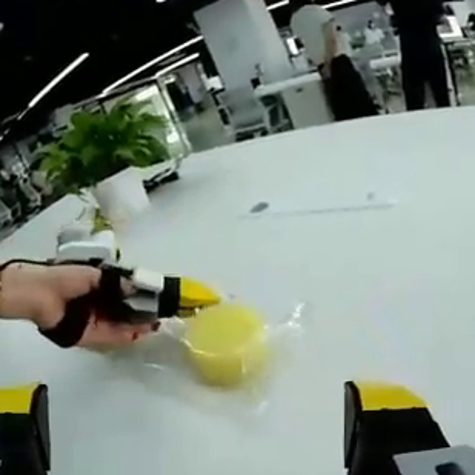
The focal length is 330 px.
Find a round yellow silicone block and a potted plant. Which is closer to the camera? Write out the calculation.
Round yellow silicone block: pixel (226, 334), depth ≈ 29.5 cm
Potted plant: pixel (96, 157), depth ≈ 75.9 cm
Comparison: 29.5 < 75.9
Closer to the camera: round yellow silicone block
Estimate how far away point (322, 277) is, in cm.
36.3
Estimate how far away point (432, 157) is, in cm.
49.1
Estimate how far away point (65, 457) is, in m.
0.27
